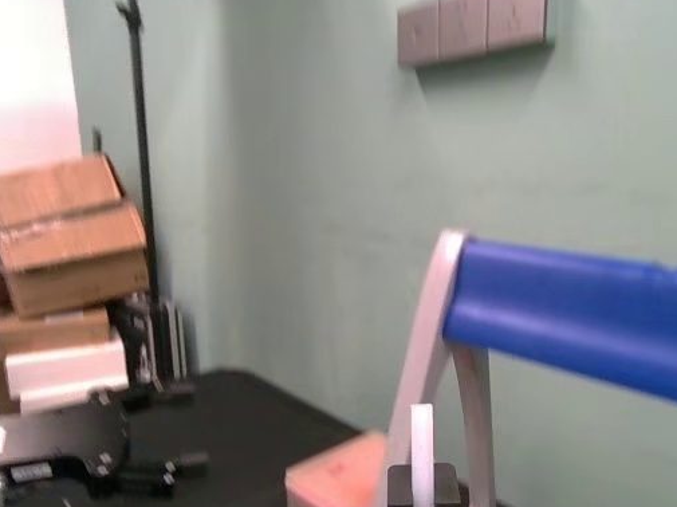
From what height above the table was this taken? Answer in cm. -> 31.3
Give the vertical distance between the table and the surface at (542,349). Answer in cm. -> 21.5
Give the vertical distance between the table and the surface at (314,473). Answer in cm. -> 5.6
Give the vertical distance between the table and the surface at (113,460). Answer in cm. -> 11.9
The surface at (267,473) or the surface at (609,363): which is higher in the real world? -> surface at (609,363)
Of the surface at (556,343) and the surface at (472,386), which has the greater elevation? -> surface at (556,343)
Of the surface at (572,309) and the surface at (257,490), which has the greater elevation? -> surface at (572,309)
